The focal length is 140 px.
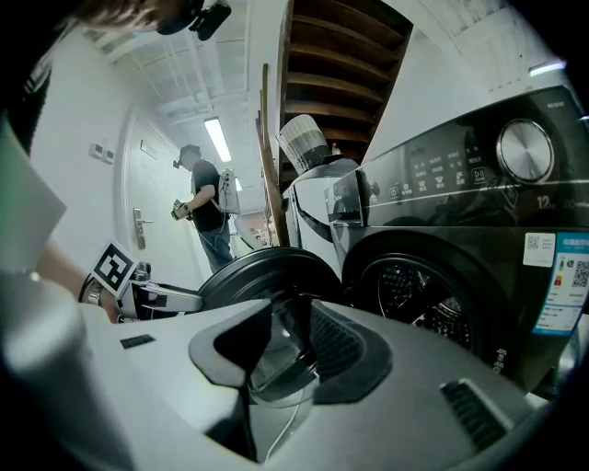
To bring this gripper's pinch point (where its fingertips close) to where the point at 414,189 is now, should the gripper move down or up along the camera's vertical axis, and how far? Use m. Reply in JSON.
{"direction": "up", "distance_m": 0.120}

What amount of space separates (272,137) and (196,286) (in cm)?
229.5

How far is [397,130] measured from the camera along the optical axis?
113.6 cm

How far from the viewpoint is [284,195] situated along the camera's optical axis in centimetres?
116.4

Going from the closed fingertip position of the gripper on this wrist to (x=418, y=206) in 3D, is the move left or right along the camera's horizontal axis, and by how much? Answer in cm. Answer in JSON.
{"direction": "right", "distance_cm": 19.6}

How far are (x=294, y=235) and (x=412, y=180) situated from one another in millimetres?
977

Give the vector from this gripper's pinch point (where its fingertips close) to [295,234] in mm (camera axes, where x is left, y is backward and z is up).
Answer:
(-18, -961, 51)

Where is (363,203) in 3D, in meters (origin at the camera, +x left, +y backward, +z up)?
(-0.155, -0.293, 0.068)

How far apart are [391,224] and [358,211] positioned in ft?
0.31

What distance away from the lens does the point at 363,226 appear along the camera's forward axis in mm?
308

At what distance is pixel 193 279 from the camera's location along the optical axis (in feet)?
5.25

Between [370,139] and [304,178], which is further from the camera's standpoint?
[370,139]

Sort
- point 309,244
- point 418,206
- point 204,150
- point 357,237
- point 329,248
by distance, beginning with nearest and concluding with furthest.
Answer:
point 418,206
point 357,237
point 329,248
point 309,244
point 204,150

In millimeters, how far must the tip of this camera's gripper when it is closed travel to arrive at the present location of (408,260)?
243

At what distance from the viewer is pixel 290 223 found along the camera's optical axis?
1157 millimetres

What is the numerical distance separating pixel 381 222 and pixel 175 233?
2006 millimetres

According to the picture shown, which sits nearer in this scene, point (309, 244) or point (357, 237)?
point (357, 237)

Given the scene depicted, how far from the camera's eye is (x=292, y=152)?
1.04m

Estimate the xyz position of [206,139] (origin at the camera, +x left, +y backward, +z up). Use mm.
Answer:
(1561, -1953, 1683)

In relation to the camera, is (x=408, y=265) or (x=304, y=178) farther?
(x=304, y=178)

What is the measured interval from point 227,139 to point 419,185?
3.04 m

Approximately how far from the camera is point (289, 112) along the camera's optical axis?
1.06m

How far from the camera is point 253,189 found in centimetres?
462.1

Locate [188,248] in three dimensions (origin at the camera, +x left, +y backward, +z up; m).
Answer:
(1.473, -1.655, -0.209)

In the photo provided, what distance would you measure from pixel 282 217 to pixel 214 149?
2.12 m

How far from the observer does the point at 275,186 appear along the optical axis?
5.883 ft

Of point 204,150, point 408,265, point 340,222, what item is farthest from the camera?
point 204,150
